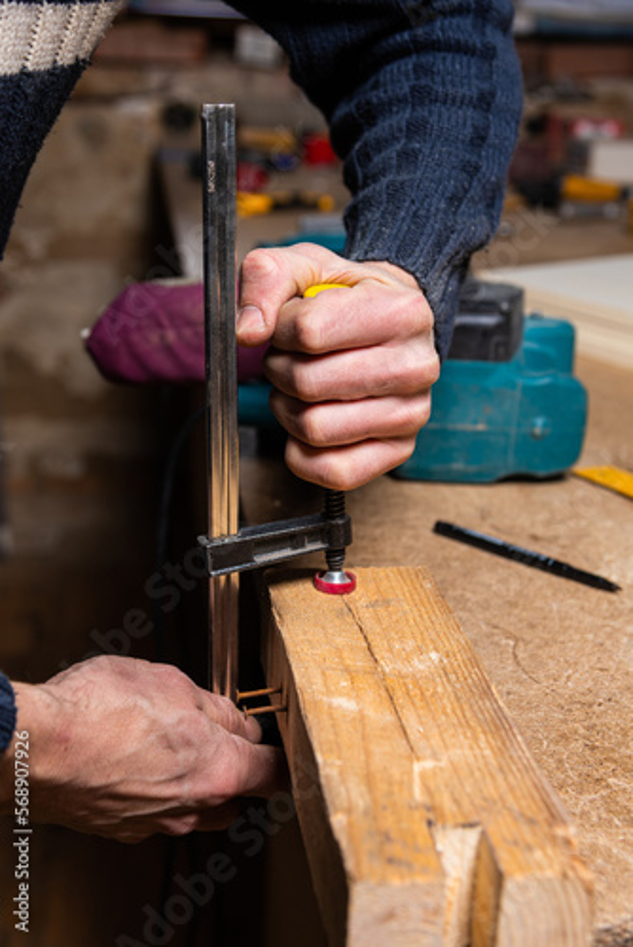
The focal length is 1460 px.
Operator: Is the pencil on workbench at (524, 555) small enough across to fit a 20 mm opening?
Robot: Yes
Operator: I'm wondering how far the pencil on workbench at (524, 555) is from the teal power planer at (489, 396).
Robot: They're about 146 mm apart.
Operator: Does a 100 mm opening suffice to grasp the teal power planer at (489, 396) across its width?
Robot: No
